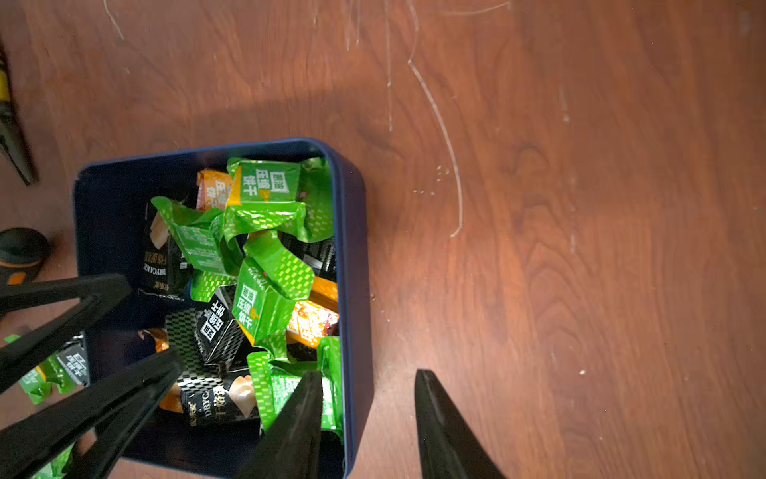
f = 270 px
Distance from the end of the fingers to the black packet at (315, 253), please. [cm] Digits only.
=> 9.9
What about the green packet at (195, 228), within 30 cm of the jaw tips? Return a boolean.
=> true
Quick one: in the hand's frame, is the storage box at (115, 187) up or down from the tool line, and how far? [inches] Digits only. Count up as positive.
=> 1.2
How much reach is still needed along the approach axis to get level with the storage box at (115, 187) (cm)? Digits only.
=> 12.8
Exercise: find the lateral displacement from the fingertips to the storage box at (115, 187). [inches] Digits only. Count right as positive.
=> -7.5
